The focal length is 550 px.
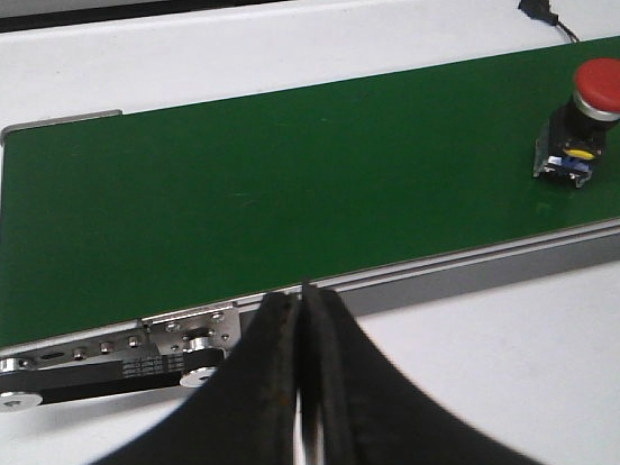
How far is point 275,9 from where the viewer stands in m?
0.531

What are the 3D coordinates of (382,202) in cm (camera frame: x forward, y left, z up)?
(34.3, -4.5, 1.9)

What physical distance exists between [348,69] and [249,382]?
454 millimetres

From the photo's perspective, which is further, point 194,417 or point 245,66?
point 245,66

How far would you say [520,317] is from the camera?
15.19 inches

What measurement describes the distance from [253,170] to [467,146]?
0.144 meters

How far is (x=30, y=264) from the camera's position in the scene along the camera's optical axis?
1.018 ft

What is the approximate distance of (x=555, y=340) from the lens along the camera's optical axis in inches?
14.90

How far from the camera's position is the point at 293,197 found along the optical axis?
13.45 inches

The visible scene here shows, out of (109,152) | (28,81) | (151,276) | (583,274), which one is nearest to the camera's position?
(151,276)

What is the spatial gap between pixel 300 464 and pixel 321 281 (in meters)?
0.122

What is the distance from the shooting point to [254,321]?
10.3 cm

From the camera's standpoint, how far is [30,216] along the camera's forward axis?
0.326 m

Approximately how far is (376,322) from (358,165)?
10.8cm

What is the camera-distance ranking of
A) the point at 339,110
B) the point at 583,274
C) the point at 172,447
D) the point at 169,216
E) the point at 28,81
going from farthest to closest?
the point at 28,81 → the point at 583,274 → the point at 339,110 → the point at 169,216 → the point at 172,447

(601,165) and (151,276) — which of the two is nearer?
(151,276)

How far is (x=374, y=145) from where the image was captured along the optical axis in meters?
0.365

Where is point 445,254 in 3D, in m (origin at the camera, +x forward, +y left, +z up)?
(0.327, -0.079, -0.013)

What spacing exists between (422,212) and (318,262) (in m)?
0.074

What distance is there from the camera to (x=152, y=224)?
327 mm

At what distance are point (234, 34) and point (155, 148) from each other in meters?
0.208

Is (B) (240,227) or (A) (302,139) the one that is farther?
(A) (302,139)

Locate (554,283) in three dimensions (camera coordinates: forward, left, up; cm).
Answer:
(40.0, -17.3, -3.6)
